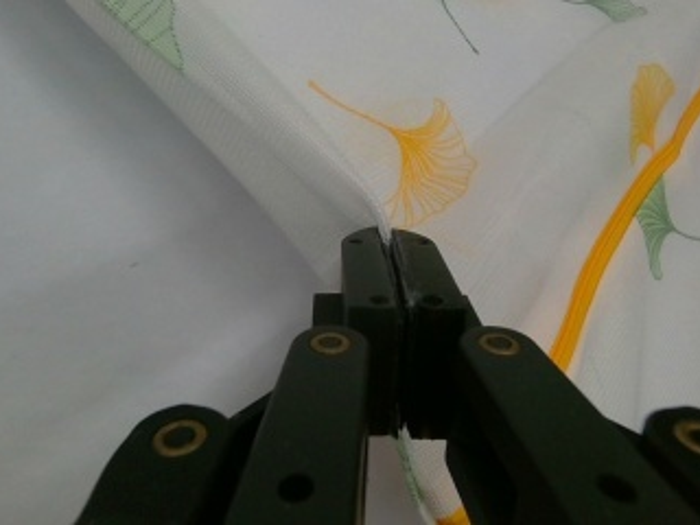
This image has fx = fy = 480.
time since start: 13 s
Q: Which of the surface at [246, 90] and the surface at [88, 77] is at the front, depth-wise? Answer in a sentence.
A: Pretty sure it's the surface at [246, 90].
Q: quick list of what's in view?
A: black gripper, leaf-print fabric, plain white surface
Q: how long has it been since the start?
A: it's been 13 seconds since the start.
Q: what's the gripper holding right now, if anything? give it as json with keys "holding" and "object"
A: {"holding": true, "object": "white fabric with a leaf print"}
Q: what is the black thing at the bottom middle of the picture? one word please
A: gripper
Q: Quick one: depth of the bare sheet near [38, 272]? Answer in a sentence.
A: It's roughly 4.3 in from the lens.
Q: Which of the surface at [416, 117] and the surface at [130, 287] is at the greater distance from the camera? Answer in a sentence.
A: The surface at [416, 117] is deeper.
Q: What's the camera's distance to the surface at [22, 302]? Tell me briefly.
A: Approximately 4.2 in.
